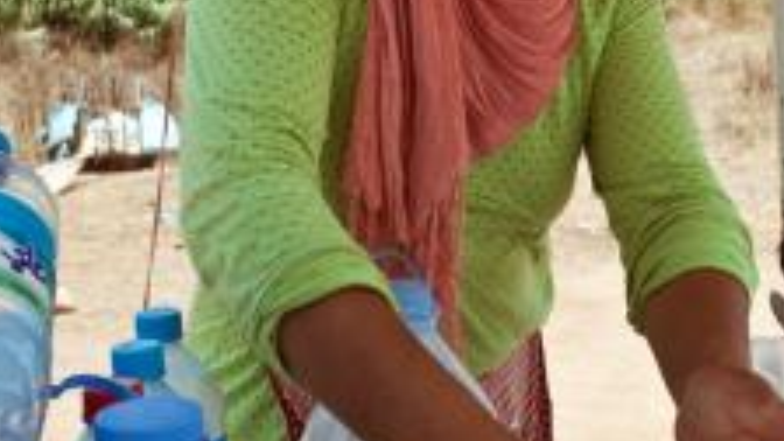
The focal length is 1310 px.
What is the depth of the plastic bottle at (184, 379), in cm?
125.9
